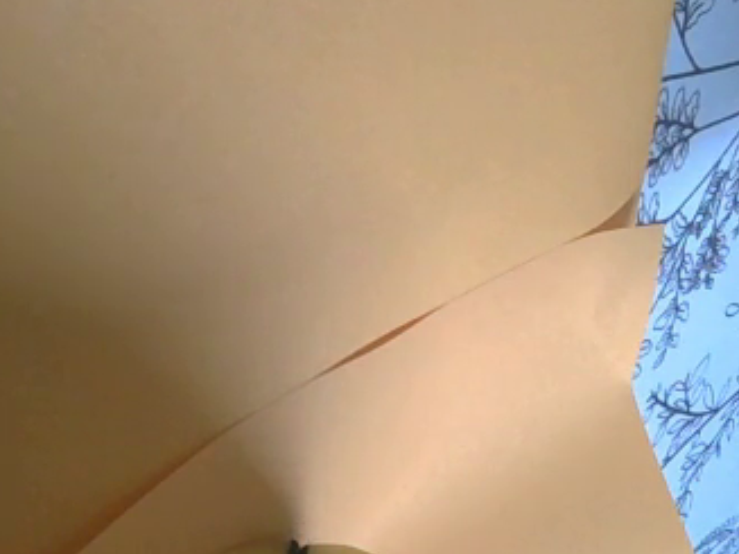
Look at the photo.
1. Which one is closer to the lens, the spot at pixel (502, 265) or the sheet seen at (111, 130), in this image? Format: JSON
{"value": "sheet seen at (111, 130)"}
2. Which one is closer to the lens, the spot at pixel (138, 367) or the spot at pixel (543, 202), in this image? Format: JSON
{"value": "spot at pixel (138, 367)"}
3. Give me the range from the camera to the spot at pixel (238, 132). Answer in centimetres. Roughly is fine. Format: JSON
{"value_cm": 7}
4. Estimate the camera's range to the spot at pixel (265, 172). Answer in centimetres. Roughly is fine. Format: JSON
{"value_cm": 7}
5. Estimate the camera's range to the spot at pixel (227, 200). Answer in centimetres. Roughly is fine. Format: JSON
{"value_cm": 7}
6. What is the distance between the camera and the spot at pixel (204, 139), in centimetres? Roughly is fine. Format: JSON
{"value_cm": 7}
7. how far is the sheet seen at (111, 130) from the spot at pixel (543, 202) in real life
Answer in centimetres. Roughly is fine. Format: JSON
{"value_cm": 5}
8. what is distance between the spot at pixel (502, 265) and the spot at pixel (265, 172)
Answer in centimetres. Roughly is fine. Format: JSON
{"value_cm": 4}
